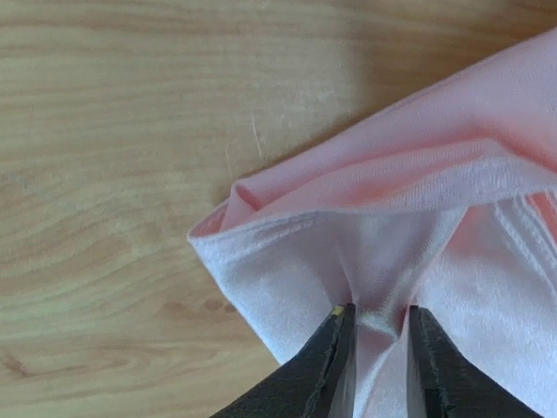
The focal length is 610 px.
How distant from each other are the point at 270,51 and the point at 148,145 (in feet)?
0.136

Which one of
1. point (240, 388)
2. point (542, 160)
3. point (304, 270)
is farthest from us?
point (240, 388)

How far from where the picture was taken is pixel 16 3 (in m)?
0.161

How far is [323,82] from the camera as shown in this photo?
0.493ft

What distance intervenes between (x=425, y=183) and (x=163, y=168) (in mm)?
70

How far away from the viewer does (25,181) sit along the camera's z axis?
17.9 cm

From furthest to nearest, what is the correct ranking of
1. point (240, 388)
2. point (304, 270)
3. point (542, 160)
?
point (240, 388) > point (304, 270) > point (542, 160)

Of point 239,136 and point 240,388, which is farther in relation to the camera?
point 240,388

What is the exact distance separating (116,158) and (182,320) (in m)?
0.050

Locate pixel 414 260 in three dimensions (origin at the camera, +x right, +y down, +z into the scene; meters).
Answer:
(0.034, 0.013, 0.148)

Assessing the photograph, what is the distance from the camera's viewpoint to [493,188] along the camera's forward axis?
136 millimetres

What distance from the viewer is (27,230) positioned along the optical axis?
185mm

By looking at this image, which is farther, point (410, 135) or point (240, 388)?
point (240, 388)

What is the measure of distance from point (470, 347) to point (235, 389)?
7.5 centimetres

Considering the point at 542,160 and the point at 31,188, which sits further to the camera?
the point at 31,188

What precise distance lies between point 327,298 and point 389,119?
0.049m

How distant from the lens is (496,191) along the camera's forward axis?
0.136 m

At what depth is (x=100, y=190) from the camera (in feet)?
0.574

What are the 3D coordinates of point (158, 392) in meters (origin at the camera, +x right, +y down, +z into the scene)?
(-0.037, 0.058, 0.197)

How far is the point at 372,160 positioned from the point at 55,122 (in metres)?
0.083

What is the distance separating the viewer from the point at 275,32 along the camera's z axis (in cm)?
14.9

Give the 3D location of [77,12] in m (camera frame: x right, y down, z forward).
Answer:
(-0.047, -0.047, 0.159)

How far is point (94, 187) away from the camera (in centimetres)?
17.5
